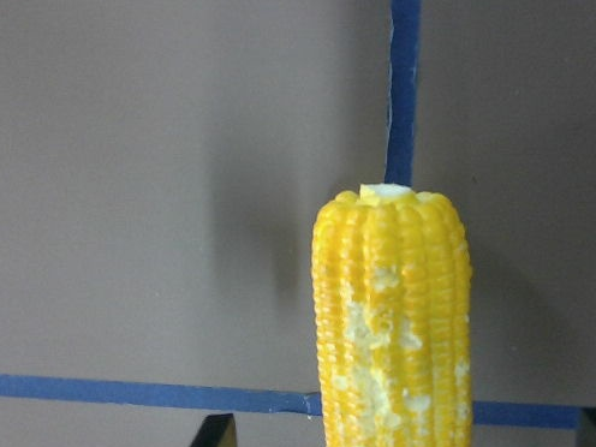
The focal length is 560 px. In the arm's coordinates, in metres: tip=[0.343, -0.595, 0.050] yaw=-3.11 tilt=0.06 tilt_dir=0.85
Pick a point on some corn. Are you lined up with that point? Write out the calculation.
Corn: at (391, 341)
Going straight down, the gripper lands at: (401, 411)
Offset right in the image ≈ -0.003 m
Offset up in the image ≈ 0.022 m
Image right, in the arm's axes = (cos(yaw), sin(yaw)) = (cos(-3.11), sin(-3.11)) = (-1.000, -0.032)
Image up, in the arm's axes = (-sin(yaw), cos(yaw)) = (0.032, -1.000)
Move = offset right · image right + offset up · image up = -0.003 · (-1.000, -0.032) + 0.022 · (0.032, -1.000) = (0.004, -0.022) m
New position = tip + move = (0.343, -0.595) + (0.004, -0.022) = (0.347, -0.617) m
Distance to move = √(0.004² + (-0.022)²) = 0.022 m
Lined up (within 0.02 m)? 0.022 ≥ 0.02, so no
